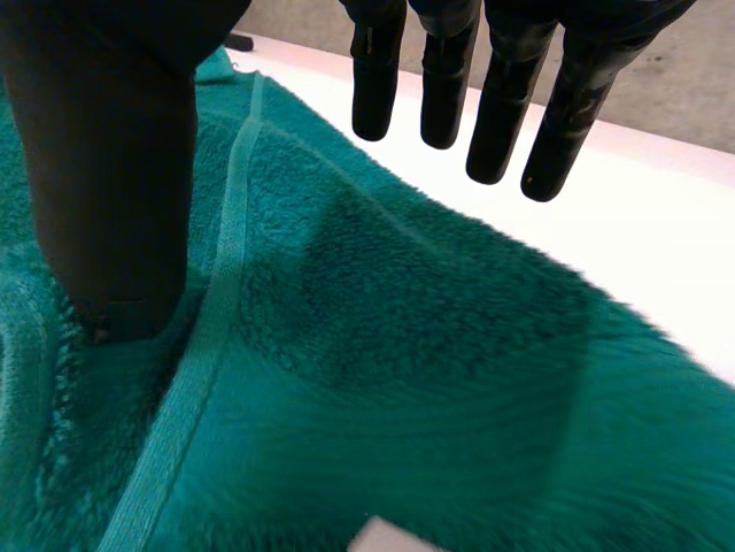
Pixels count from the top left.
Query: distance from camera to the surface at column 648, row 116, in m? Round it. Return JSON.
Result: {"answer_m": 0.54}
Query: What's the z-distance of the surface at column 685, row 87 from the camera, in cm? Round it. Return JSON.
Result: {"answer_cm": 51}
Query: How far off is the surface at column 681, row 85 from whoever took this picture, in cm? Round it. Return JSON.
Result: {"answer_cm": 51}
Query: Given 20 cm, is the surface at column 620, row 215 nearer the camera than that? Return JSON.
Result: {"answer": false}
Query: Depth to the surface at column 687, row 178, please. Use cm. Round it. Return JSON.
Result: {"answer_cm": 39}
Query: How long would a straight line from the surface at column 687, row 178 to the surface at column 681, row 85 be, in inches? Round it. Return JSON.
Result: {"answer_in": 8}
